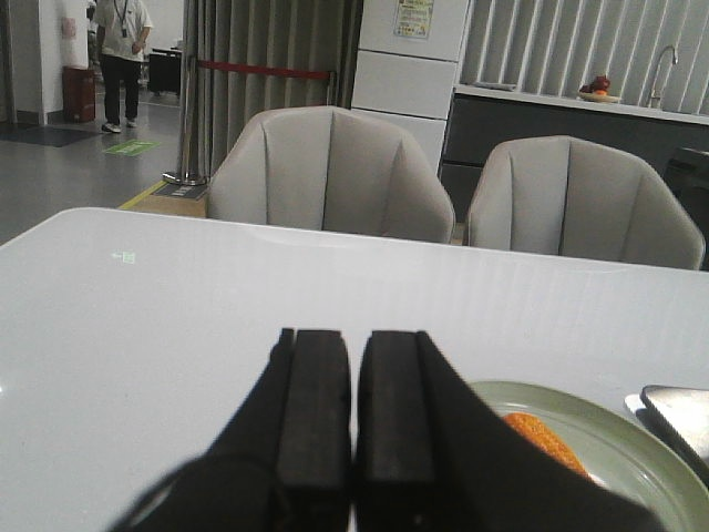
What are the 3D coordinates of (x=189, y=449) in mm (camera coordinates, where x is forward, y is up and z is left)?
(382, -145, 116)

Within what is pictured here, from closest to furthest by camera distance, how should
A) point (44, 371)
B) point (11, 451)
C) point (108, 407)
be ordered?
point (11, 451)
point (108, 407)
point (44, 371)

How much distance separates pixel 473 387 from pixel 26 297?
0.45 metres

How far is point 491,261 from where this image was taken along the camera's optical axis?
33.60 inches

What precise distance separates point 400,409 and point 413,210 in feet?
3.41

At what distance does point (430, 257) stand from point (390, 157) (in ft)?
1.25

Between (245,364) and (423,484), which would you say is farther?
(245,364)

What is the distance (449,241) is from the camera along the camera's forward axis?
3.577 ft

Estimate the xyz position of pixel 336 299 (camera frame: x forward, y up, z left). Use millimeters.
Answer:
(647, -70, 23)

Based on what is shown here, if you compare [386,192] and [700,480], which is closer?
[700,480]

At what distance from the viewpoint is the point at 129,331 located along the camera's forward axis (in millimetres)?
522

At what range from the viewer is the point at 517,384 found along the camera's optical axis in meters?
0.46

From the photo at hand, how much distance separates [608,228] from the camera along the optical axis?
3.924 ft

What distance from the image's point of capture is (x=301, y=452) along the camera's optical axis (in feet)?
0.25

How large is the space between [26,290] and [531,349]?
1.767 feet

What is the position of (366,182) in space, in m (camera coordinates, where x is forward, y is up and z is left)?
(1.163, 0.127, -0.023)

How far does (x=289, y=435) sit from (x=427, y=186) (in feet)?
3.46

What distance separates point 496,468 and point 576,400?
1.399ft

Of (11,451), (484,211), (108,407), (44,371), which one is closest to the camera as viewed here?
(11,451)

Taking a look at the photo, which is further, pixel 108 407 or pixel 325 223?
pixel 325 223

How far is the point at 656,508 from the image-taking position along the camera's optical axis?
14.40 inches

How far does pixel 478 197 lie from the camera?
1.14 meters

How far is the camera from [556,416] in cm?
44.7
